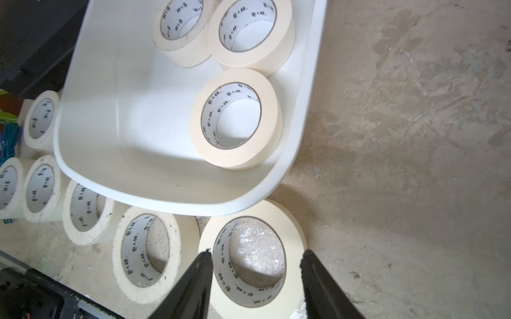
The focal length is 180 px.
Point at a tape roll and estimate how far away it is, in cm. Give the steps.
Position in the image: (242, 85)
Opposite edges: (235, 68), (235, 169)
Size in the image = 169 − 68 = 101 px
Real size ≈ 11.8 cm
Distance from the camera = focal length × real size / size in the image = 180 × 11.8 / 101 = 21.0 cm
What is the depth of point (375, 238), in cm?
18.3
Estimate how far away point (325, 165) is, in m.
0.210
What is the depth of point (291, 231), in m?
0.175
